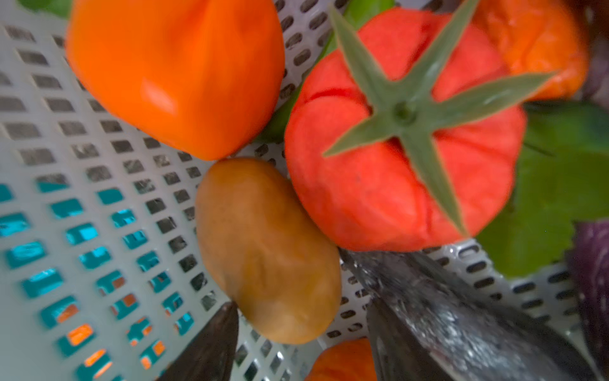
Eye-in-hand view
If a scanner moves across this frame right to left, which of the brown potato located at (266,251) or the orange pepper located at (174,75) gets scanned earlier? The brown potato.
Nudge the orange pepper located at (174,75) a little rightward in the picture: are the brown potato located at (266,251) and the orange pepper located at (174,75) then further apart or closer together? Closer together.
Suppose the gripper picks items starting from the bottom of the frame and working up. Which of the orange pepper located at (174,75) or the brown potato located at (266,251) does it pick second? The orange pepper.
